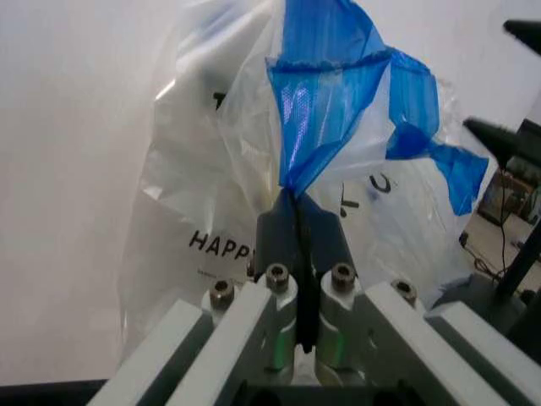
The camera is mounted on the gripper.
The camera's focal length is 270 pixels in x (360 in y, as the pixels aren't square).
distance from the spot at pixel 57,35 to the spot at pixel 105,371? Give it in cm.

Roughly 37.2 centimeters

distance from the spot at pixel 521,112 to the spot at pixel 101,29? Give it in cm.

Roughly 69.7 centimeters

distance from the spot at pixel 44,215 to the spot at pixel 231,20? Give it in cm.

Roughly 27.7 centimeters

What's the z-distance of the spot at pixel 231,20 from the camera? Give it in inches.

Roughly 12.0 inches

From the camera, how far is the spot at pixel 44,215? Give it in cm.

Roughly 32.0 centimeters

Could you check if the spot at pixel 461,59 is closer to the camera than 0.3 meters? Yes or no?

No

